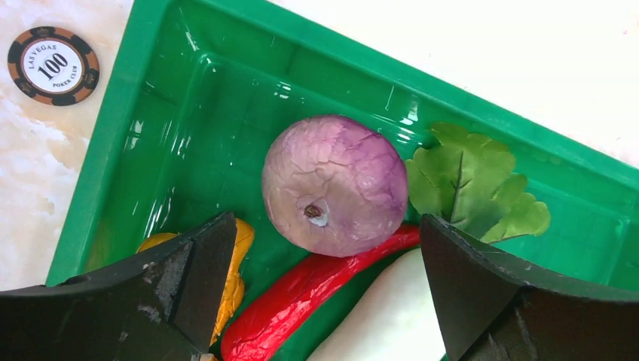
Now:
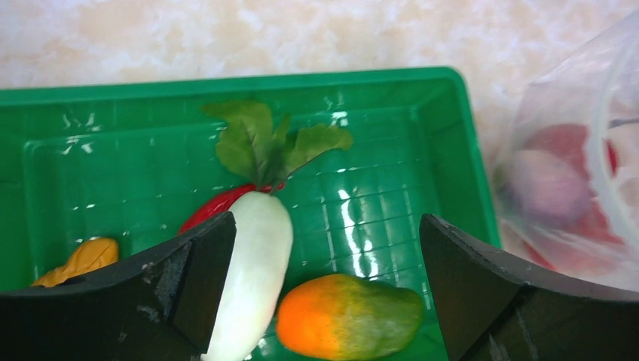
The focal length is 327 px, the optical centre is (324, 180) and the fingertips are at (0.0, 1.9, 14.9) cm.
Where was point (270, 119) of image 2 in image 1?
[503, 175]
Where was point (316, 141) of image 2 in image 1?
[520, 217]
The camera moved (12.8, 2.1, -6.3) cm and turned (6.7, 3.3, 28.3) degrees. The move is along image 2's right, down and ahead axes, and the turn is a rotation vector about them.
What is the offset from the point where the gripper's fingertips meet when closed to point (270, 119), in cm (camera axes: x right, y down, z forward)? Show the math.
In image 1: (503, 175)
Lens distortion: small
Corrected for the turn = (503, 175) rotated by (-6.7, -3.3, -28.3) degrees = (465, 135)
Parallax in x = 465 − 270 = 195 px
Pixels from centre = 465 − 324 = 141 px
Depth = (focal length × move right − pixels from centre × move ahead) / parallax = (327 × 12.8 − 141 × (-6.3)) / 195 = (4185.6 − (-888.3)) / 195 = 5073.9 / 195 = 26.0 cm
Right of the camera = (x − centre x) × depth / focal length = (270 − 324) × 26.0 / 327 = -4.3 cm
Down from the camera = (y − centre y) × depth / focal length = (119 − 180) × 26.0 / 327 = -4.9 cm
Offset = (right, down, depth) − fingertips = (-4.3, -4.9, 26.0) − (0.0, 1.9, 14.9) = (-4.3, -6.8, 11.1) cm
Between the fingers? no
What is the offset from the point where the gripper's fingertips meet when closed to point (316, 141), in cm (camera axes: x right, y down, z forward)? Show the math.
In image 1: (520, 217)
Lens distortion: small
Corrected for the turn = (520, 217) rotated by (-6.7, -3.3, -28.3) degrees = (500, 162)
Parallax in x = 500 − 316 = 184 px
Pixels from centre = 500 − 324 = 176 px
Depth = (focal length × move right − pixels from centre × move ahead) / parallax = (327 × 12.8 − 176 × (-6.3)) / 184 = (4185.6 − (-1108.8)) / 184 = 5294.4 / 184 = 28.8 cm
Right of the camera = (x − centre x) × depth / focal length = (316 − 324) × 28.8 / 327 = -0.7 cm
Down from the camera = (y − centre y) × depth / focal length = (141 − 180) × 28.8 / 327 = -3.4 cm
Offset = (right, down, depth) − fingertips = (-0.7, -3.4, 28.8) − (0.0, 1.9, 14.9) = (-0.7, -5.3, 13.9) cm
Between the fingers? no
